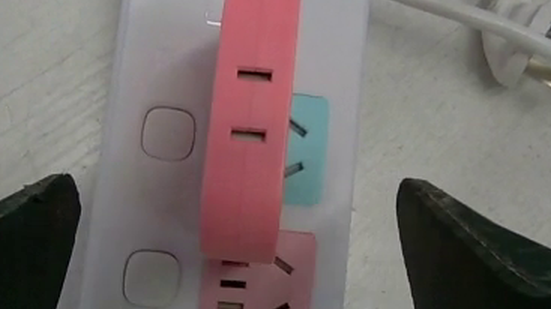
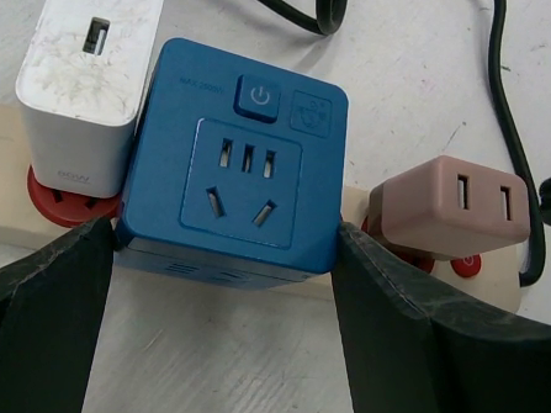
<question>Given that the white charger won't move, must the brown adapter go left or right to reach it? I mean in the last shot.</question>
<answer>left</answer>
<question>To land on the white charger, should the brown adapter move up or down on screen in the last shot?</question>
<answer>up</answer>
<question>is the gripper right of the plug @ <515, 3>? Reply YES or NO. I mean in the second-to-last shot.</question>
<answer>NO</answer>
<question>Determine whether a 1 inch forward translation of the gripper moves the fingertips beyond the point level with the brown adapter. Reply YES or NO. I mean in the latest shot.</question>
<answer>YES</answer>
